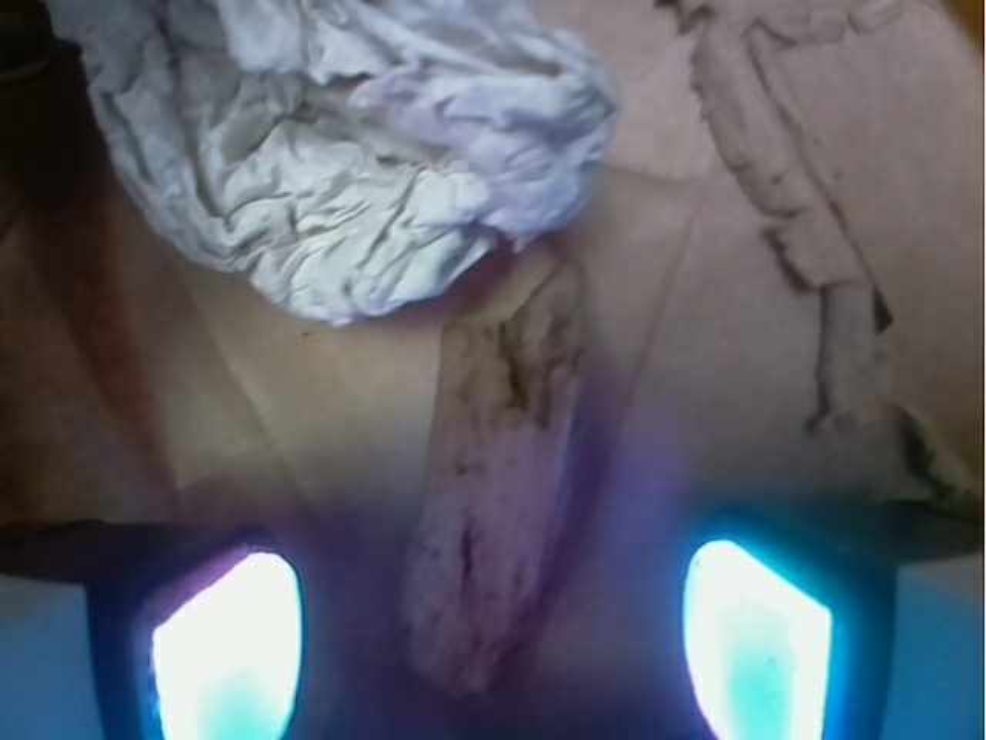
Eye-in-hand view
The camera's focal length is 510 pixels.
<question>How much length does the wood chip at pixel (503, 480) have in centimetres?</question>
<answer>Approx. 6.4 centimetres</answer>
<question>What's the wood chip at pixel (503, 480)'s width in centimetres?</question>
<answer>Approx. 2.1 centimetres</answer>
